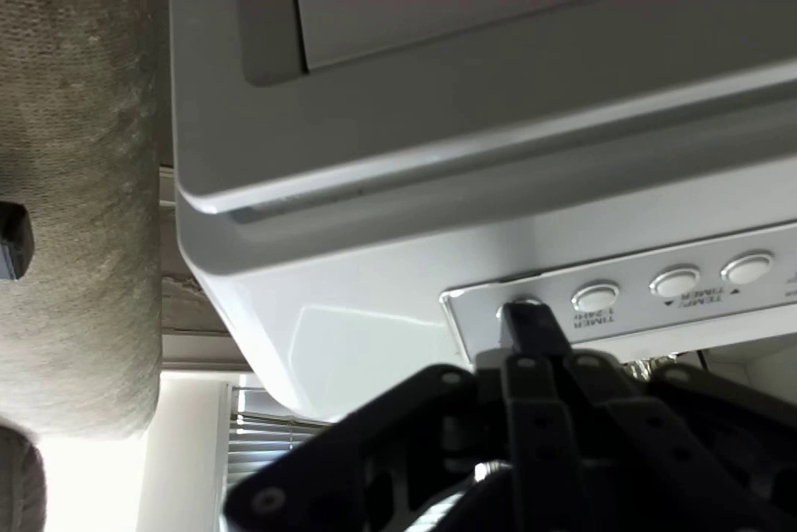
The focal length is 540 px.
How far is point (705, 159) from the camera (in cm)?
14.5
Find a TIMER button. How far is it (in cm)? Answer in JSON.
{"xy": [596, 298], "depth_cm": 17.9}
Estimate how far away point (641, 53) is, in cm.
13.7
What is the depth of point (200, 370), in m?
1.099
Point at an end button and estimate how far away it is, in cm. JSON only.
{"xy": [502, 310], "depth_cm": 16.8}
